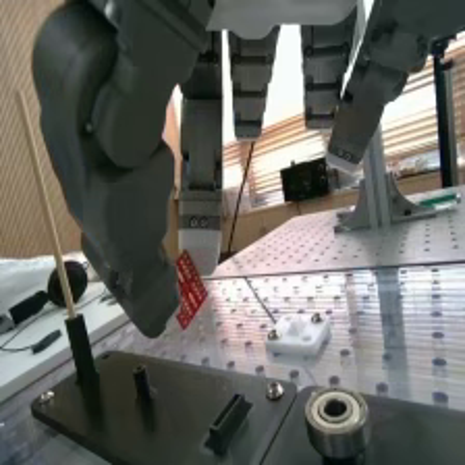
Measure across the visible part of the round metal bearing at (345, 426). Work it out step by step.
Real size: about 2.2 cm
Edge pixels: (308, 426), (368, 426)
Size in the image = 368 - 308 = 60 px
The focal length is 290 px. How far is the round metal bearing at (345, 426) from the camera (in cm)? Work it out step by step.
Depth = focal length * real size / size in the image = 290 * 2.2 / 60 = 10.6 cm
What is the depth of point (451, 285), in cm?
22.7
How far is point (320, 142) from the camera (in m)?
2.64
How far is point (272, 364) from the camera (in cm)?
19.5
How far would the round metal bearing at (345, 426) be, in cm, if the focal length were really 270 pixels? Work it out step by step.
Depth = focal length * real size / size in the image = 270 * 2.2 / 60 = 9.9 cm
